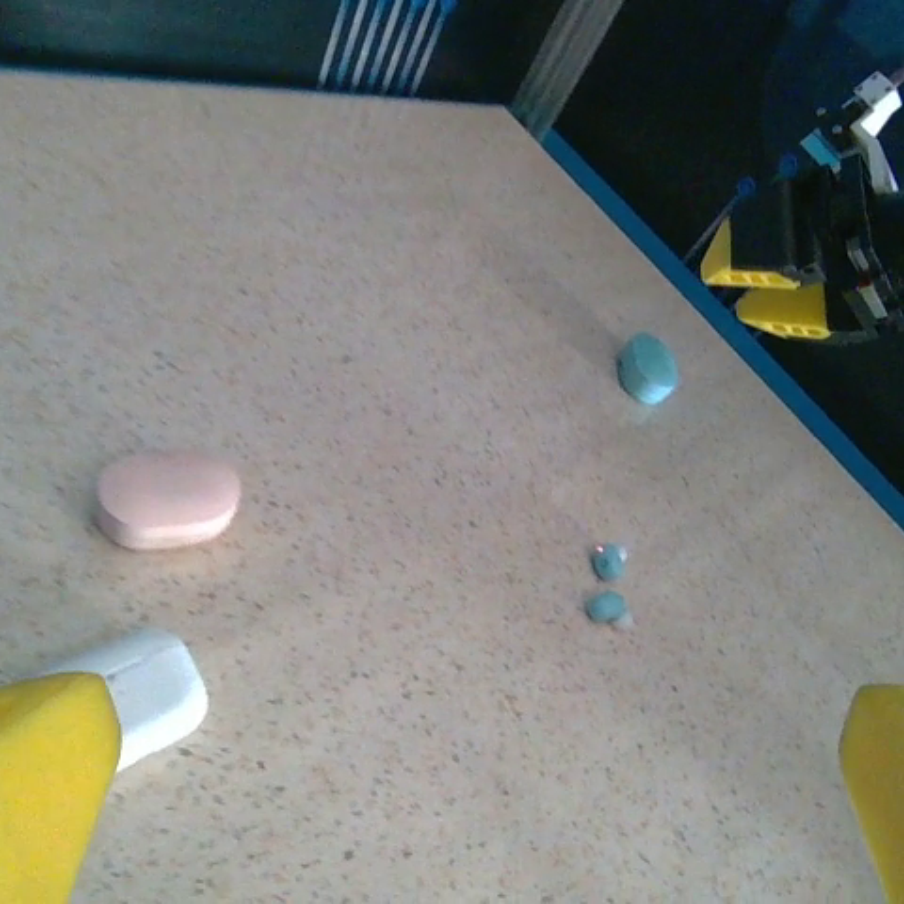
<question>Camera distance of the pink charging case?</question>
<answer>~0.313 meters.</answer>
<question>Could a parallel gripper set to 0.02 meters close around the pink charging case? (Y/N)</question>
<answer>N.</answer>
